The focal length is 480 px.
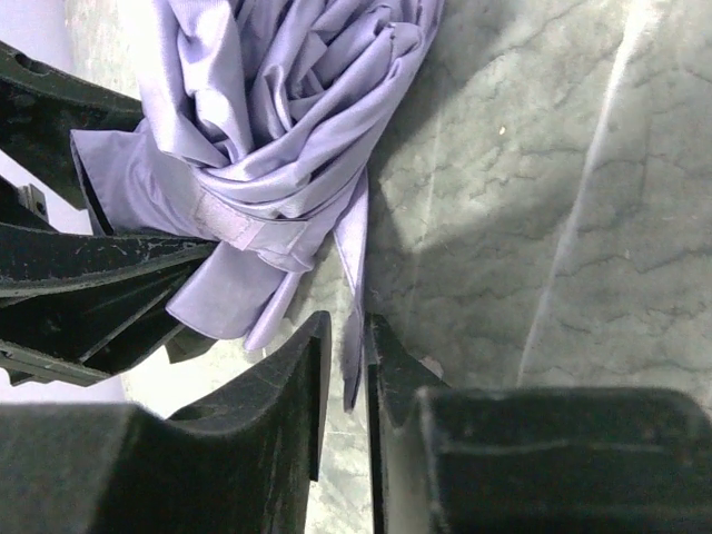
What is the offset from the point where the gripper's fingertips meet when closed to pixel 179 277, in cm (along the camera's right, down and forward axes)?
(-5.6, -1.4, 1.3)

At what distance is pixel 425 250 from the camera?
0.132 meters

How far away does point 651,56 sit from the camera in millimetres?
79

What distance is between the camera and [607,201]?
3.50 inches

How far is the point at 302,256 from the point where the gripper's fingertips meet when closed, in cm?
3.1

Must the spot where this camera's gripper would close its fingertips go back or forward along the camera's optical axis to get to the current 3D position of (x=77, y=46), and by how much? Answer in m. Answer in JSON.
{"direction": "forward", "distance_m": 0.427}

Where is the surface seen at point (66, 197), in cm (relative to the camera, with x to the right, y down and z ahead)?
(-11.4, -2.7, 19.1)

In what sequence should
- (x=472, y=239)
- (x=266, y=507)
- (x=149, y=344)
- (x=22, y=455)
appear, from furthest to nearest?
(x=149, y=344) > (x=472, y=239) > (x=266, y=507) > (x=22, y=455)

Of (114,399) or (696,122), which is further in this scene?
(114,399)

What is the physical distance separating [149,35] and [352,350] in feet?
0.367

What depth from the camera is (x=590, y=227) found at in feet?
0.303

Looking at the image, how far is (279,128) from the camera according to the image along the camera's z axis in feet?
0.322

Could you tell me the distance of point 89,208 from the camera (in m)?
0.160

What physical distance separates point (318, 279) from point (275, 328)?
0.030m

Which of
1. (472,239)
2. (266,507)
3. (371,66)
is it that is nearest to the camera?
(266,507)

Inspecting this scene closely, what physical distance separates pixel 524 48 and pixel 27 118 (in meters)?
0.151

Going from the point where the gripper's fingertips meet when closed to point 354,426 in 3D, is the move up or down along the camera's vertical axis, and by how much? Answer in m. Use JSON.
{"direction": "down", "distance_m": 0.040}

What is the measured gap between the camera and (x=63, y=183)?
18.4 cm

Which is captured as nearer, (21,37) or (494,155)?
(494,155)

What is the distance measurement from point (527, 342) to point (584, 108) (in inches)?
1.99

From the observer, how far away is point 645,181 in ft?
0.272

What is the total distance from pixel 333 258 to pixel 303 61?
0.087 meters

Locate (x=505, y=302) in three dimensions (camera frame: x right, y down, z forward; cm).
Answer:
(3.5, 0.8, 11.1)

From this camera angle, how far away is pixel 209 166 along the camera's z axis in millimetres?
113

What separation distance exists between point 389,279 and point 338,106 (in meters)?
0.062

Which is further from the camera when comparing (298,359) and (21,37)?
(21,37)

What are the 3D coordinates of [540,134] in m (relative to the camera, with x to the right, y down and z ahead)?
(0.038, -0.027, 0.098)
